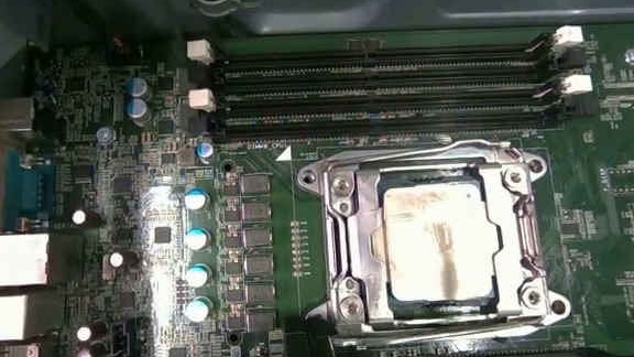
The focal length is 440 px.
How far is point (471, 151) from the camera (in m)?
0.177
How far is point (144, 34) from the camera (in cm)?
18.3
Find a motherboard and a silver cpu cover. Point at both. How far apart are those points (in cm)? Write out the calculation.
Motherboard: pixel (246, 187), depth ≈ 17.1 cm
Silver cpu cover: pixel (434, 250), depth ≈ 16.5 cm
Gap in the image plane ≈ 7.5 cm
Depth gap = 17.1 - 16.5 = 0.6 cm
Total distance = √(gap in the image plane² + depth gap²) = √(7.5² + 0.6²) = 7.5 cm
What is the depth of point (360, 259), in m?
0.166
